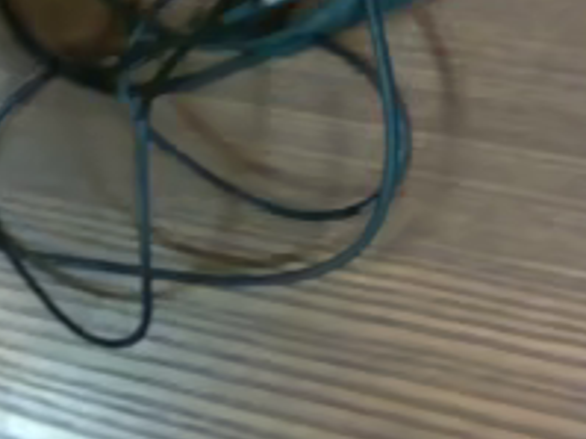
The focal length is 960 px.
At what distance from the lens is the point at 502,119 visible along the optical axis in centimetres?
32.8

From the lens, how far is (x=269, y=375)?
36.0 cm

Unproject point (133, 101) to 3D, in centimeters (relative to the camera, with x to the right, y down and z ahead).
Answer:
(-5.9, -4.3, 34.7)

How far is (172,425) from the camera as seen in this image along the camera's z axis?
1.219 feet

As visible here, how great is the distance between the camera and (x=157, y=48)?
0.34 meters

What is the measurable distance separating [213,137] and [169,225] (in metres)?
0.04

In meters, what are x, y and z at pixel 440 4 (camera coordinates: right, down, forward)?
(0.046, -0.070, 0.324)

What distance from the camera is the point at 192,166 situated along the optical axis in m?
0.35

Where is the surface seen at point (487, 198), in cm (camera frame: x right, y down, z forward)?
(6.1, -0.7, 33.4)

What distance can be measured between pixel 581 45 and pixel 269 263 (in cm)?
12.3

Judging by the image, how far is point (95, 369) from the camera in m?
0.37

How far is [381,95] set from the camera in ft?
1.09

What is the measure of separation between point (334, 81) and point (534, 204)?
0.246 feet

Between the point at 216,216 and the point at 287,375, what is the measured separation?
0.06 m

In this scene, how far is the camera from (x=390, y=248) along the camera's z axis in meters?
0.34

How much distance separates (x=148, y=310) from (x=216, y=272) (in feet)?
0.10

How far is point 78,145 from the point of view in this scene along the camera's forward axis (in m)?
0.35

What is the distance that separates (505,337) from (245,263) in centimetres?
8.9
